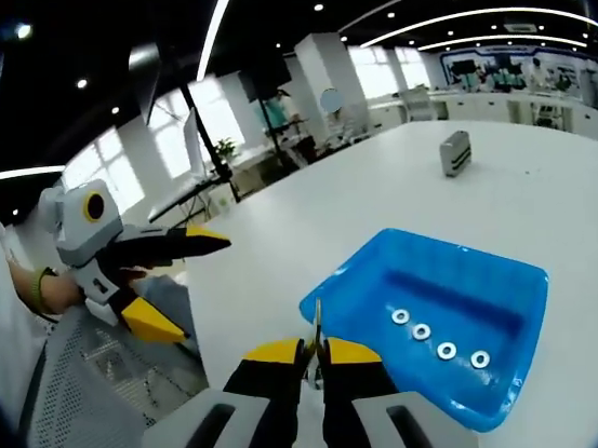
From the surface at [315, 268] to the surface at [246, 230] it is 9.9 inches.
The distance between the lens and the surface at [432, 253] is 6.9 inches.
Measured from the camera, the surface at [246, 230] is 19.5 inches away.
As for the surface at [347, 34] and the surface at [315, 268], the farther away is the surface at [347, 34].
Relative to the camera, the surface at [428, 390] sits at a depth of 4.3 inches.
